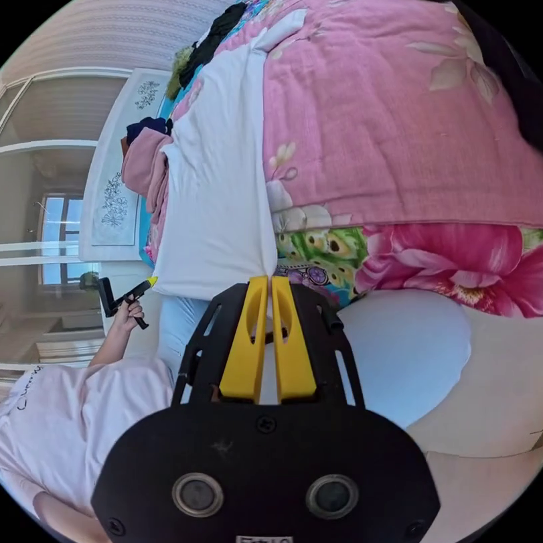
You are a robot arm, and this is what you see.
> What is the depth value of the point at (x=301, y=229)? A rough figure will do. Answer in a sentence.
The estimated depth of the point at (x=301, y=229) from the camera is 18 cm.
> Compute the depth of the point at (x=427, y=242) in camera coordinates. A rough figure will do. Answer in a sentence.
The z-distance from the camera to the point at (x=427, y=242) is 11 cm.
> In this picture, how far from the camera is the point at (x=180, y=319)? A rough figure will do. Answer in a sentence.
The distance from the camera to the point at (x=180, y=319) is 45 cm.
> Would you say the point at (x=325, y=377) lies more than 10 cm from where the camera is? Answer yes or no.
no
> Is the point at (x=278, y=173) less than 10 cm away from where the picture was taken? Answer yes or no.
no
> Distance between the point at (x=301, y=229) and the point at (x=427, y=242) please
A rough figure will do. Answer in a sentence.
The 3D distance between the point at (x=301, y=229) and the point at (x=427, y=242) comes to 11 cm.
